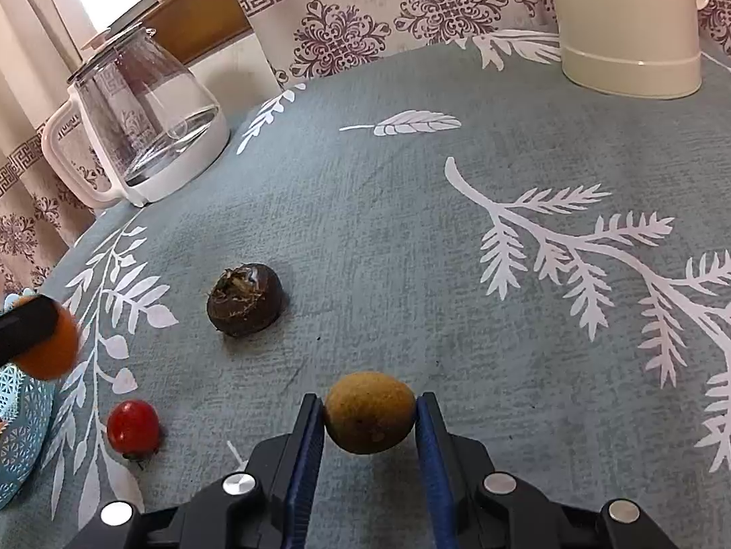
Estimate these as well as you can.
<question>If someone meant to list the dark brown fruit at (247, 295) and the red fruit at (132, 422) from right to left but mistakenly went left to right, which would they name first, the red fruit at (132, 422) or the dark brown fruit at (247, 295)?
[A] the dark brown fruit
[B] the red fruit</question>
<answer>B</answer>
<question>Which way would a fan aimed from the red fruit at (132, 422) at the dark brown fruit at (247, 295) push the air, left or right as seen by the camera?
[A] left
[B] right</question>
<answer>B</answer>
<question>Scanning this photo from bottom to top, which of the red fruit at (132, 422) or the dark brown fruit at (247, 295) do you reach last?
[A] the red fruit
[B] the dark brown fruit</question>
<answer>B</answer>
